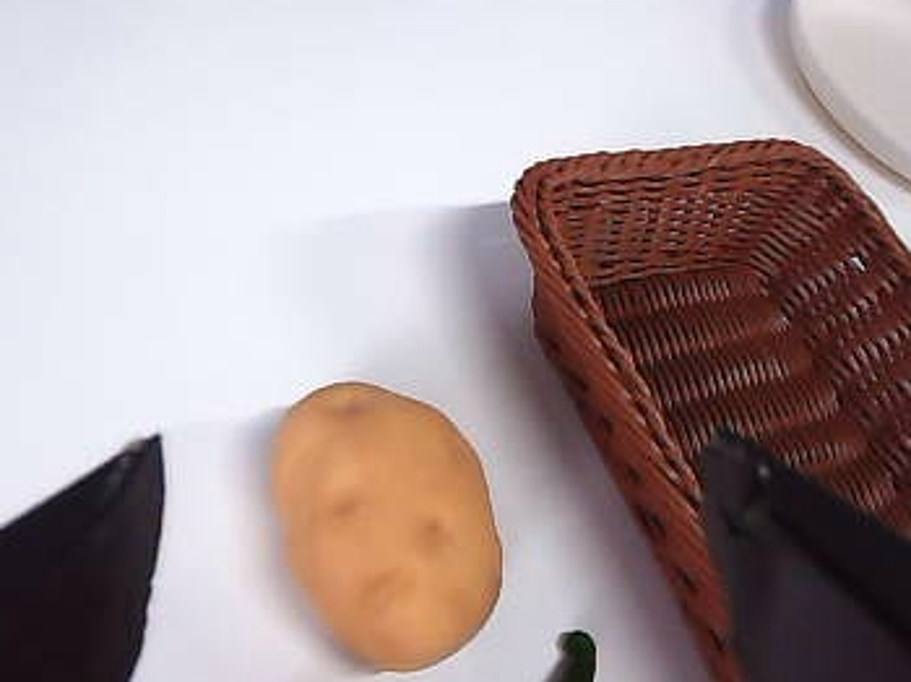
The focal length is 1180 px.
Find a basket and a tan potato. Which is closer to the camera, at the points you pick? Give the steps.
Basket: pixel (724, 285), depth: about 53.6 cm
Tan potato: pixel (378, 482), depth: about 34.5 cm
Depths: 34.5 < 53.6
Closer to the camera: tan potato
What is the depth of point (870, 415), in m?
0.506
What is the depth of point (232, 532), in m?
0.386
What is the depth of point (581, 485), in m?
0.453
